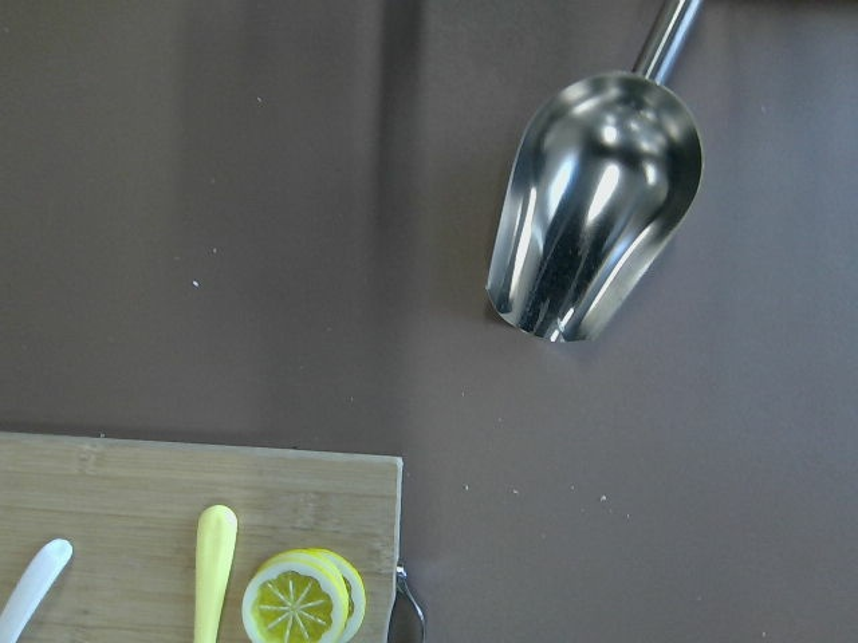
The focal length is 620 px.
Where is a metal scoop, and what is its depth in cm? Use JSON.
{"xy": [609, 160], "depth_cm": 34.7}
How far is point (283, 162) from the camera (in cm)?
38.1
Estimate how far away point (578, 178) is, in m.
0.348
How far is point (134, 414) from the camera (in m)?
0.383
